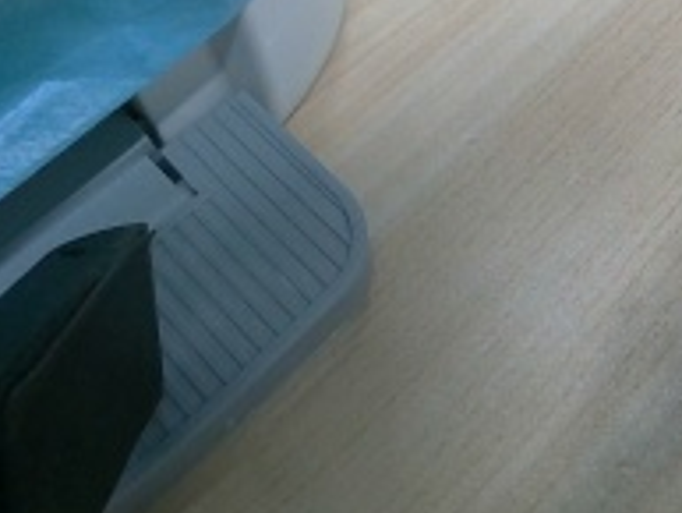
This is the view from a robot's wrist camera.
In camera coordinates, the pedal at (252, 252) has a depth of 4.5 inches.
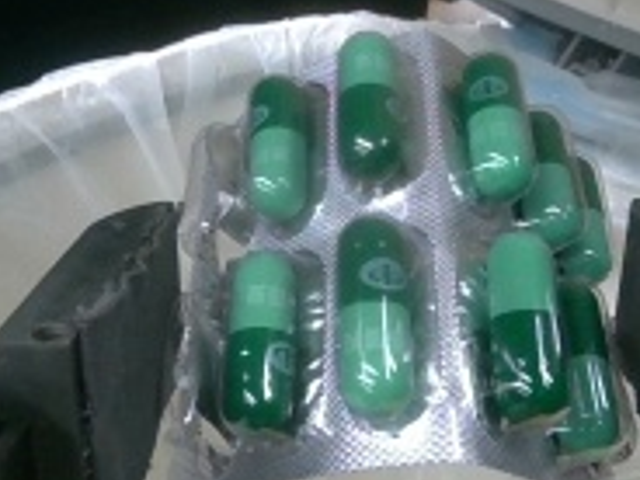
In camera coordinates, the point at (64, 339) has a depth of 2.6 inches.
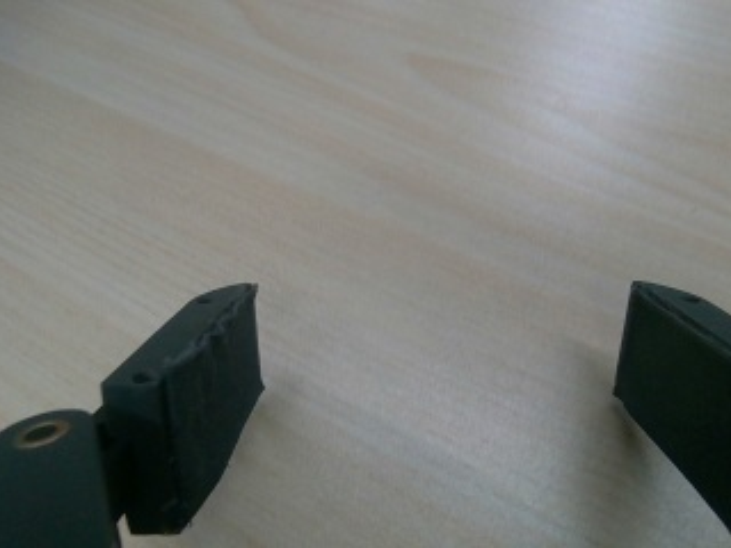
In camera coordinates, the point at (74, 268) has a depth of 5.1 inches.
